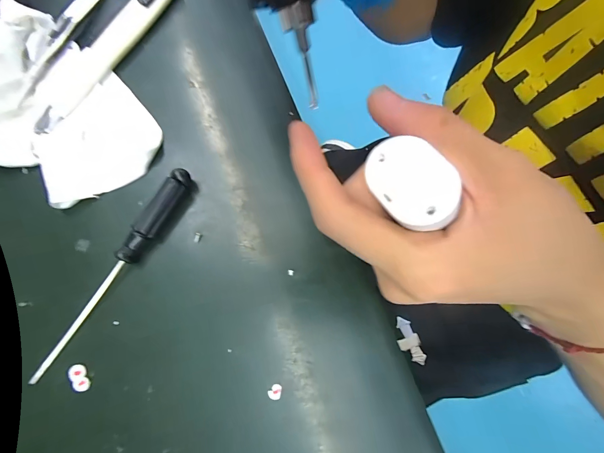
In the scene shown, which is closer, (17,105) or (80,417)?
(80,417)

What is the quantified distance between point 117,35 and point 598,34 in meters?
0.294

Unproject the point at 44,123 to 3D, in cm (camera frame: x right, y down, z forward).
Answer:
(-16.4, -6.6, 19.0)

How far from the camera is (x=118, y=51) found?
20.4 centimetres

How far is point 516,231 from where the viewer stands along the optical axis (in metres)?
0.107

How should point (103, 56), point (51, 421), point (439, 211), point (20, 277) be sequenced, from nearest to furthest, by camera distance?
point (439, 211) → point (51, 421) → point (20, 277) → point (103, 56)

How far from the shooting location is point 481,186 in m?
0.111

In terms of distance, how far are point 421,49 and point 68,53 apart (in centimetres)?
30.3

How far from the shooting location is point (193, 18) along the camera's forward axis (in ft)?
0.748

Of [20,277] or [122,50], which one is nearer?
[20,277]

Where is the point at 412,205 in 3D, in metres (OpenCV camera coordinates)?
(0.037, -0.007, 0.100)

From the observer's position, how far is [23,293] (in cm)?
16.9

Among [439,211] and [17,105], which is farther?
[17,105]

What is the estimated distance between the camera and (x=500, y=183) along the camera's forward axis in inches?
4.34

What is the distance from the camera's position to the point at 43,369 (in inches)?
6.16

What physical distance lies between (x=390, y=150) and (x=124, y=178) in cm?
16.3

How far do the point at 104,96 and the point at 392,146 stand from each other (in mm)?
199

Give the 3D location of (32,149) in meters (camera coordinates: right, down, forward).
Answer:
(-0.168, -0.048, 0.185)

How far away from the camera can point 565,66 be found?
0.178 metres

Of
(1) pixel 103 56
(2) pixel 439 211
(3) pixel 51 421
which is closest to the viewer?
(2) pixel 439 211

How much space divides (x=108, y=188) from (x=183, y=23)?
141 millimetres

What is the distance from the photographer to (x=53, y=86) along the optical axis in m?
0.196

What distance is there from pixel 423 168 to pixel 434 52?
0.266 m
